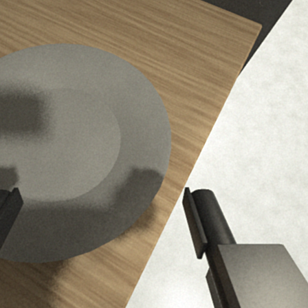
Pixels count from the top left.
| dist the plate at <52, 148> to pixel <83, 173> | 0.031 metres |
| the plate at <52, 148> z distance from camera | 0.163 metres |
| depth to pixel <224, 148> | 0.950 metres |
